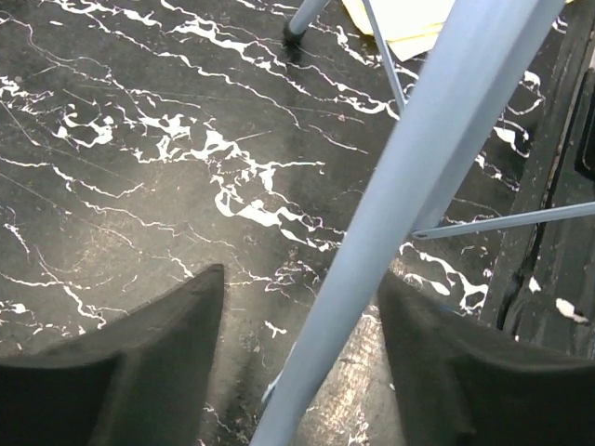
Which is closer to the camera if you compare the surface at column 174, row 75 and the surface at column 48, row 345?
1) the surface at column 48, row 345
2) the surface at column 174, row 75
1)

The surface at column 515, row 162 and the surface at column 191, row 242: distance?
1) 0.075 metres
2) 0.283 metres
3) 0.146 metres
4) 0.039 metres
2)

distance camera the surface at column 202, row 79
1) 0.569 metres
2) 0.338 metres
2)

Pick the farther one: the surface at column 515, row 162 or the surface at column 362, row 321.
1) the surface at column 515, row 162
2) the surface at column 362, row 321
1)

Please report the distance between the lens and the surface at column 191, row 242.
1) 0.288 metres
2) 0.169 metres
1)

